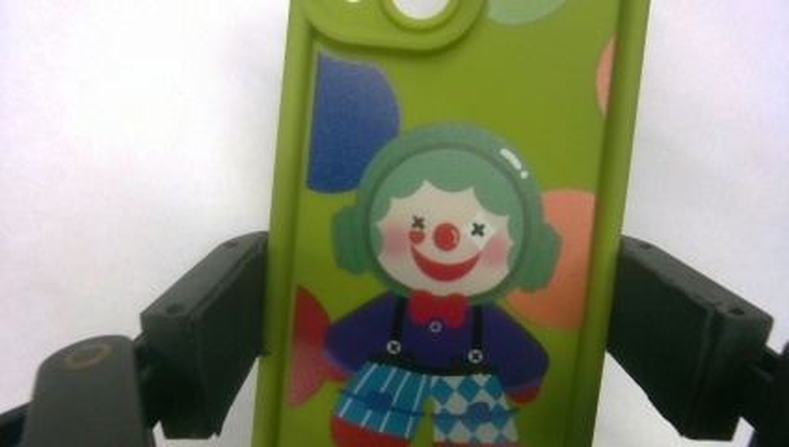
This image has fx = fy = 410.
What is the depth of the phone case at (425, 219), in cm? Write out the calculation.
Physical size: about 6.7 cm
Endpoints: (273, 208), (618, 235)
Size in the image = sqrt((618 - 273)^2 + (235 - 208)^2) = 346 px
Distance from the camera = focal length * physical size / size in the image = 410 * 6.7 / 346 = 7.9 cm
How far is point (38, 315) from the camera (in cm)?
14.1
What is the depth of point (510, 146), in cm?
7.7
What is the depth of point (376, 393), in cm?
8.1
